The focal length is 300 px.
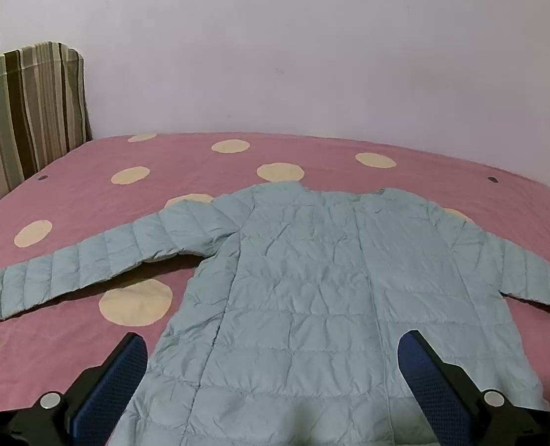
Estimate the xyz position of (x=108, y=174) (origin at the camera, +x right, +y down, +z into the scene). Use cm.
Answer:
(-45.2, -14.3, 72.6)

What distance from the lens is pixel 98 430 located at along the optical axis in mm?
59

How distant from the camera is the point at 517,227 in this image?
0.53 m

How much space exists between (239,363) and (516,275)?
0.48 meters

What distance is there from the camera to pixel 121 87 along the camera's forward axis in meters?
0.97

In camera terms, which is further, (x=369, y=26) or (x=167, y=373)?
(x=369, y=26)

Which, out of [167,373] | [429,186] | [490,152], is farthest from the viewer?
[490,152]

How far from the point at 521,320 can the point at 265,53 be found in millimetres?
941

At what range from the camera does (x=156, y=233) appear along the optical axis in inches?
17.78

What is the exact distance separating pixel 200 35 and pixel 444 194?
2.867ft

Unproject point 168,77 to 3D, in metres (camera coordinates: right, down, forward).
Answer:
(-0.369, -0.523, 0.931)

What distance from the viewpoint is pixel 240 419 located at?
0.23m

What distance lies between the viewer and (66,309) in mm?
330

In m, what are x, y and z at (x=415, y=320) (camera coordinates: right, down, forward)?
(0.178, 0.120, 0.337)

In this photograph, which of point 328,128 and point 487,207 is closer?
point 487,207

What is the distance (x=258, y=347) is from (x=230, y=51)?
0.90 metres

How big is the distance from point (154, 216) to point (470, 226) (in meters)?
0.59

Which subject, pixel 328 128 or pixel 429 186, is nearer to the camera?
pixel 429 186

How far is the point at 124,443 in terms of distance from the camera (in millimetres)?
194

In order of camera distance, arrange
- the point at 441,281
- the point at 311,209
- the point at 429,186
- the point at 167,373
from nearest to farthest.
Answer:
the point at 167,373
the point at 441,281
the point at 311,209
the point at 429,186

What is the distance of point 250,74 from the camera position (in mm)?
886

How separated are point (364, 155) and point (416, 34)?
44.3cm

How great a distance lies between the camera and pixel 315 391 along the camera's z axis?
252 mm
